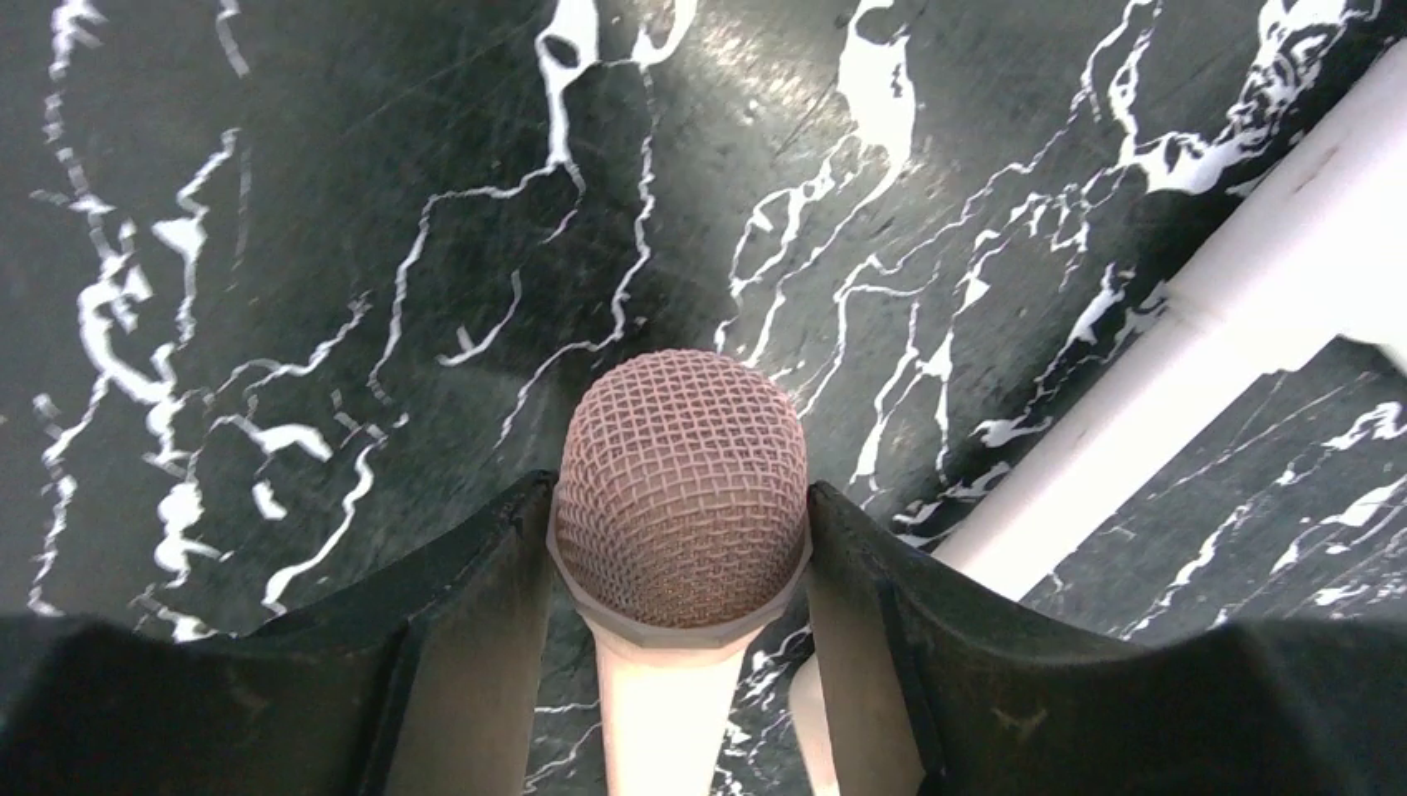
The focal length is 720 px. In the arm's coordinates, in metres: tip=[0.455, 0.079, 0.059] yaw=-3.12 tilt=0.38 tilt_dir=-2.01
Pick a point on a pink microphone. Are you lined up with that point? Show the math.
Pink microphone: pixel (676, 538)
Where the gripper would land: (678, 490)
Error right in the image ≈ -0.006 m
Error up in the image ≈ 0.014 m (measured in the arm's xy plane; from this camera angle, the point appears below the landing spot)
Image right, in the arm's axes = (cos(yaw), sin(yaw)) = (cos(-3.12), sin(-3.12)) = (-1.000, -0.022)
Image up, in the arm's axes = (-sin(yaw), cos(yaw)) = (0.022, -1.000)
Move = error right × image right + error up × image up = -0.006 × (-1.000, -0.022) + 0.014 × (0.022, -1.000) = (0.006, -0.014) m
New position = tip + move = (0.455, 0.079) + (0.006, -0.014) = (0.461, 0.065) m
Length of the move = √(0.006² + (-0.014)²) = 0.015 m
Lined up (within 0.02 m)? 0.015 < 0.02, so yes
